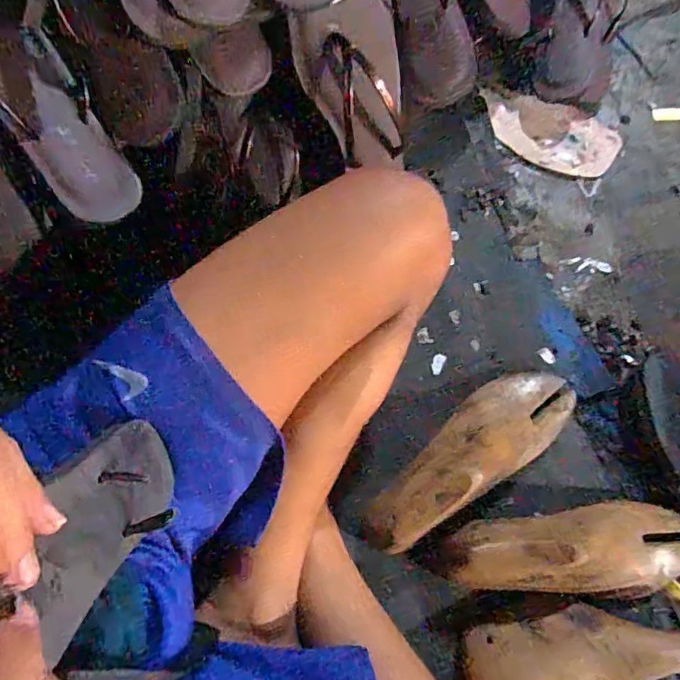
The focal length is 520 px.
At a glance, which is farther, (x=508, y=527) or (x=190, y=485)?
(x=508, y=527)

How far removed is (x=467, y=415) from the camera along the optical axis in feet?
1.65

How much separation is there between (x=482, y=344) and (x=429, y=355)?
0.193 feet

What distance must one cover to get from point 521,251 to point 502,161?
0.12m

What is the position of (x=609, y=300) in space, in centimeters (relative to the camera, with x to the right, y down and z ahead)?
(30.4, -4.4, 58.7)

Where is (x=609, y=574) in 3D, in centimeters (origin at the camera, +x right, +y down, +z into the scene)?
(23.8, 20.7, 45.9)

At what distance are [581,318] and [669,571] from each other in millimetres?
261

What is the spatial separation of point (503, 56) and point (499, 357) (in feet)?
1.15

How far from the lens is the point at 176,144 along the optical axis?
1.584ft

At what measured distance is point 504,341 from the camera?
55.9cm

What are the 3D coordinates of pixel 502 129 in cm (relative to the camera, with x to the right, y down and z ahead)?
(19.3, -25.0, 61.9)

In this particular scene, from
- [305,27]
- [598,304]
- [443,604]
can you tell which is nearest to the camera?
[305,27]

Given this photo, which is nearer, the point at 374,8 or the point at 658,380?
the point at 374,8

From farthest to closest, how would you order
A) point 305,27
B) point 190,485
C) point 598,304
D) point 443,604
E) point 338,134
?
point 598,304
point 338,134
point 443,604
point 305,27
point 190,485

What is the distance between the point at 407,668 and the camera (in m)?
0.43

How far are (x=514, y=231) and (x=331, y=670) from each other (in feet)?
1.55

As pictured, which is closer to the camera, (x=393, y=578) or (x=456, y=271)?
(x=393, y=578)

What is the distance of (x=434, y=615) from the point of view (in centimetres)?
45.7

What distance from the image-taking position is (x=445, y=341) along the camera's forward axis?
1.818ft

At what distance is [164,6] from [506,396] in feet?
1.44

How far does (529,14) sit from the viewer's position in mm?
594

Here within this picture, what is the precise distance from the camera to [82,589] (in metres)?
0.25

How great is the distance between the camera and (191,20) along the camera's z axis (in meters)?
0.39
